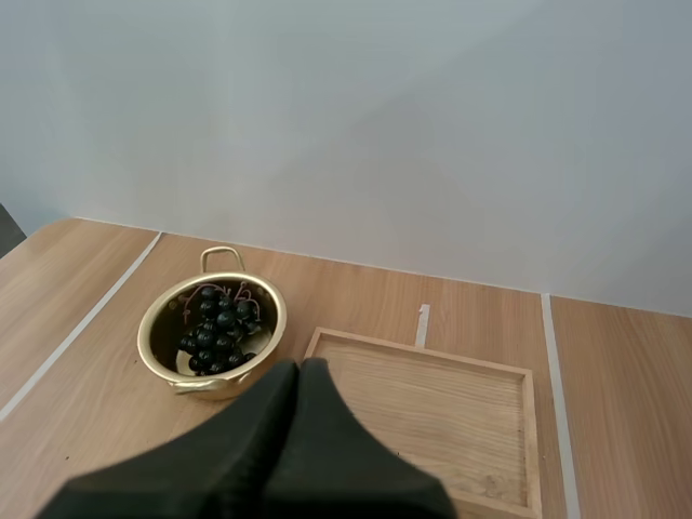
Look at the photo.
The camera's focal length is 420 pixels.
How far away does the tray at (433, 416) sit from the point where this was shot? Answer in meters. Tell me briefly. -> I'd say 0.455 meters.
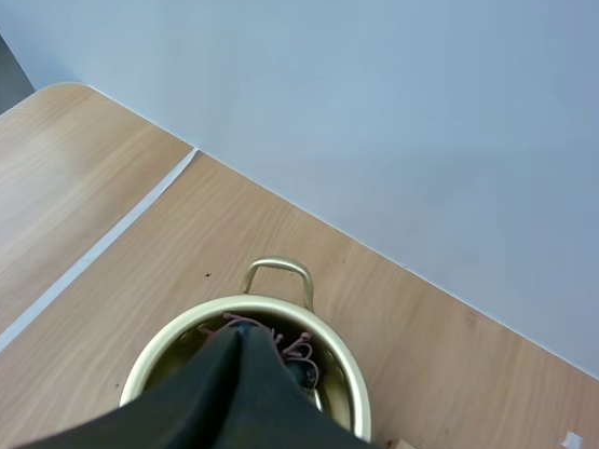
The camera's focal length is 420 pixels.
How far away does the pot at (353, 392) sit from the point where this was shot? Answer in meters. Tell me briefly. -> I'd say 0.283 meters.
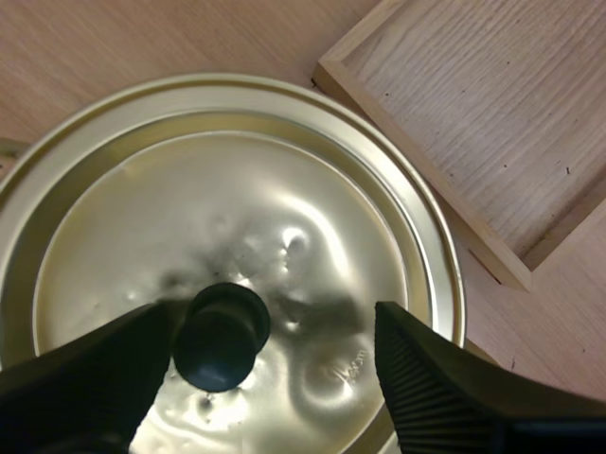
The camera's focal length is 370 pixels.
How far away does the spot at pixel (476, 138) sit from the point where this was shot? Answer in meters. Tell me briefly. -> I'd say 0.201 meters.
